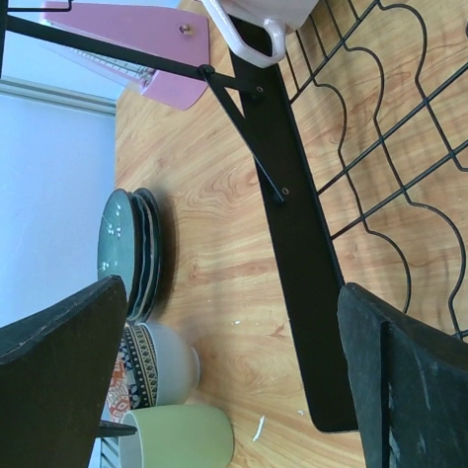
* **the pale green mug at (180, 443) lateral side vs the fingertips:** left
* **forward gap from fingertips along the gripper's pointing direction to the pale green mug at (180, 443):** 23 millimeters
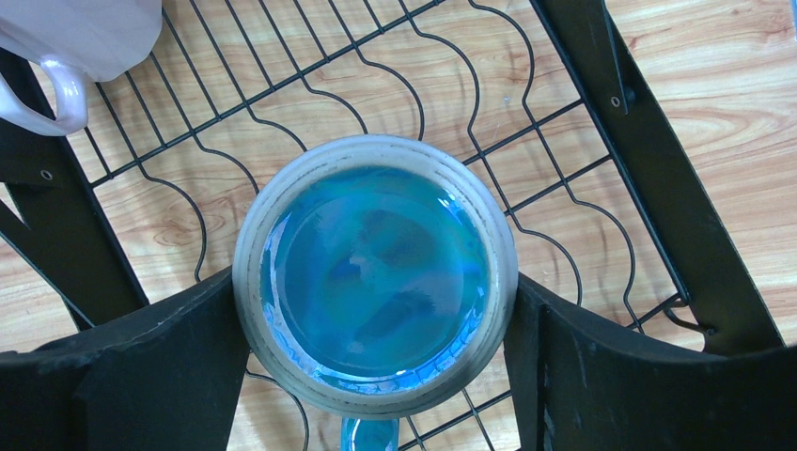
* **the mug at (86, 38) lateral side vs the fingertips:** left
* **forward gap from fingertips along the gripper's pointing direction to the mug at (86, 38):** 111 millimeters
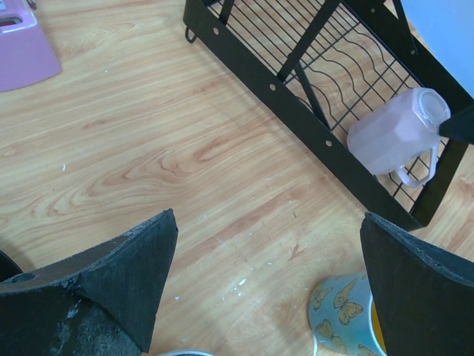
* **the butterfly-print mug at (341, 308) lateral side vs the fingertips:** right
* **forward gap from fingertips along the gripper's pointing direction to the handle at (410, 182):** 202 millimeters
